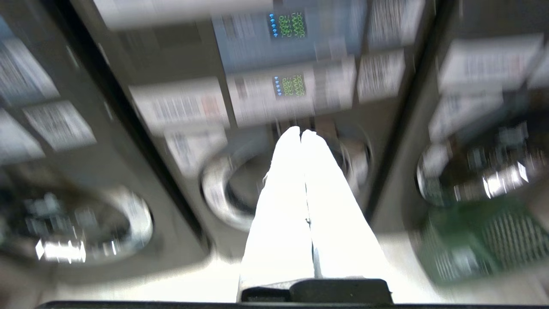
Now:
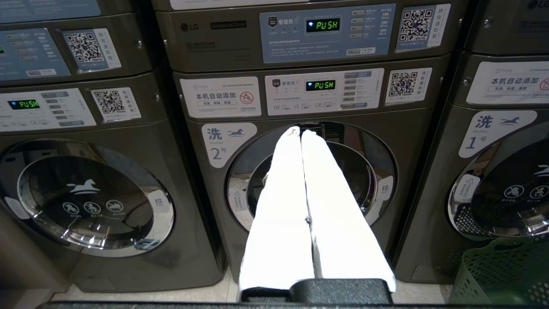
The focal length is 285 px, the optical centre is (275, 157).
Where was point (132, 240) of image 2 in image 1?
[115, 244]
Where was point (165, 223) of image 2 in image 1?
[146, 224]
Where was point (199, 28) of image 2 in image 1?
[139, 36]
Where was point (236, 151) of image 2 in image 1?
[205, 153]
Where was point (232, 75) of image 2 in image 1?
[189, 81]
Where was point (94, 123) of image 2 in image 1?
[40, 149]
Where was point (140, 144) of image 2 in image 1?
[101, 160]
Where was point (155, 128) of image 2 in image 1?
[114, 142]
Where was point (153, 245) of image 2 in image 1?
[139, 244]
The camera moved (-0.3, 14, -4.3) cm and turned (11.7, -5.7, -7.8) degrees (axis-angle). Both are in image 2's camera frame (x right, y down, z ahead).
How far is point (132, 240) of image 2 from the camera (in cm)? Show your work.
Match in image 1: (115, 244)
Lens distortion: small
Without the rotation = (115, 244) rotated by (-11.7, 5.7, 7.8) degrees = (125, 284)
Disparity in y = 284 − 240 = 44 px
Pixels from centre = 284 − 157 = 127 px
Depth = (focal length × move down − pixels from centre × move ahead) / disparity = (285 × 14 − 127 × (-4.3)) / 44 = (3990 − (-546.1)) / 44 = 4536.1 / 44 = 103.1 cm
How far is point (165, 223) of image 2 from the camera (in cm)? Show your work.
Match in image 1: (146, 224)
Lens distortion: small
Without the rotation = (146, 224) rotated by (-11.7, 5.7, 7.8) degrees = (160, 268)
Disparity in y = 268 − 223 = 45 px
Pixels from centre = 268 − 157 = 111 px
Depth = (focal length × move down − pixels from centre × move ahead) / disparity = (285 × 14 − 111 × (-4.3)) / 45 = (3990 − (-477.3)) / 45 = 4467.3 / 45 = 99.3 cm
